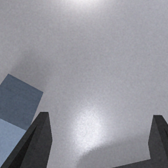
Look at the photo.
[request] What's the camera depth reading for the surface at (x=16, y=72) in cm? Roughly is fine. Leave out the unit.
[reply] 17
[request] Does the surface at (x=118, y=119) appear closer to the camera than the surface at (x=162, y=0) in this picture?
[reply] no
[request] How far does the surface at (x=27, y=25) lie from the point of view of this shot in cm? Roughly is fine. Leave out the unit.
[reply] 15
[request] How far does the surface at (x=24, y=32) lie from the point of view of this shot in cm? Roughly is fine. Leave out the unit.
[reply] 15
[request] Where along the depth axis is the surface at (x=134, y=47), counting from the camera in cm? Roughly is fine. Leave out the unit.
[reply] 15
